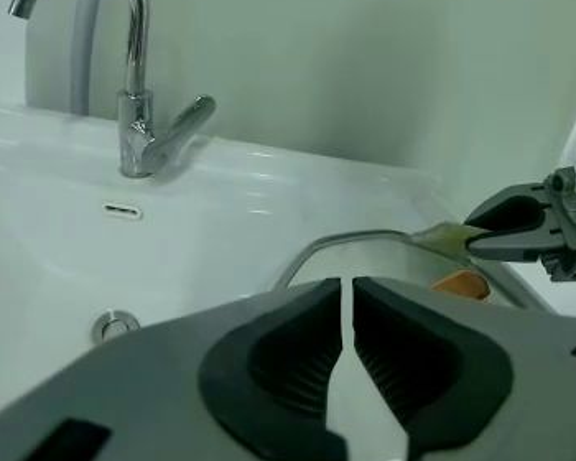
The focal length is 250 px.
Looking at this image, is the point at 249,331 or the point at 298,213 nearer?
the point at 249,331

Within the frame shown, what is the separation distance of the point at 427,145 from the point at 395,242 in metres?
0.38

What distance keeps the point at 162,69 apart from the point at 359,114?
429 mm

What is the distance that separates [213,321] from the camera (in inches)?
3.10

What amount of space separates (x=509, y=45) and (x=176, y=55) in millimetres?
820

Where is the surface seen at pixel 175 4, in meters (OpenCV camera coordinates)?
(-0.238, -0.395, 0.335)

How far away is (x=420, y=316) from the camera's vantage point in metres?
0.07

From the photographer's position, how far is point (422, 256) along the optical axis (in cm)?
32.1

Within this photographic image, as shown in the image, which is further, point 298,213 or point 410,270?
point 298,213

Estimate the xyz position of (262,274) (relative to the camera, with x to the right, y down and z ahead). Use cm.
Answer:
(-3.4, 5.7, 34.2)

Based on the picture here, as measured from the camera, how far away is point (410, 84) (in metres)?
0.45

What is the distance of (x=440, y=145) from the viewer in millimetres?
550

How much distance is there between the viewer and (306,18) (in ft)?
1.18

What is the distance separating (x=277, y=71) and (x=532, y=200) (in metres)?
0.48

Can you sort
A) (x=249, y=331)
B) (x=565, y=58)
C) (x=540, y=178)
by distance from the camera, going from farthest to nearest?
1. (x=540, y=178)
2. (x=565, y=58)
3. (x=249, y=331)

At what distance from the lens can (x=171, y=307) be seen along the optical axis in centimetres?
35.3

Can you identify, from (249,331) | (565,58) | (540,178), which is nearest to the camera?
(249,331)

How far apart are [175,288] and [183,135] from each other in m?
0.21

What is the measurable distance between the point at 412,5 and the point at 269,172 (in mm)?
463

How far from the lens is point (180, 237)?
33.0 centimetres

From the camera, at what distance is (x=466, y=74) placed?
426mm

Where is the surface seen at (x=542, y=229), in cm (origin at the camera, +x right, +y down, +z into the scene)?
(25.3, 1.8, 17.9)

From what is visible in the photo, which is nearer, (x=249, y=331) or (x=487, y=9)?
(x=249, y=331)
